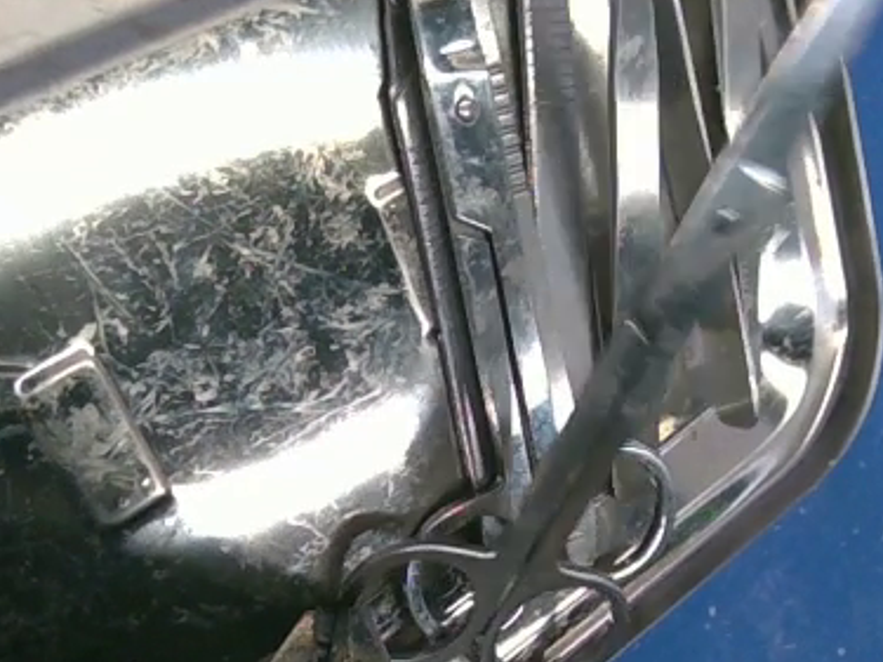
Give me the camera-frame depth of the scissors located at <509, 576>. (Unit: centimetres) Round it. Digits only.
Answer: 16
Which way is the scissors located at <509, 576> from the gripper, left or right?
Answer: right
